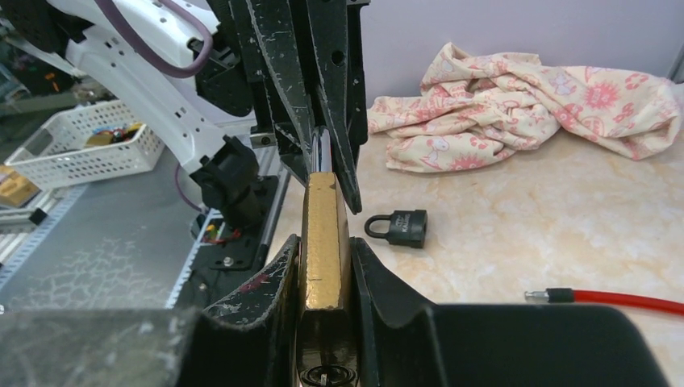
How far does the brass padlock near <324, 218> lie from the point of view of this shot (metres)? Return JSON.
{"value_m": 0.099}
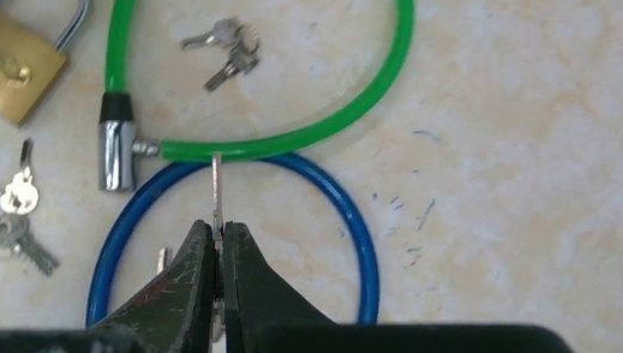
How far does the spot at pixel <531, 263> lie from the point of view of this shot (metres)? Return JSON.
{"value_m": 0.390}
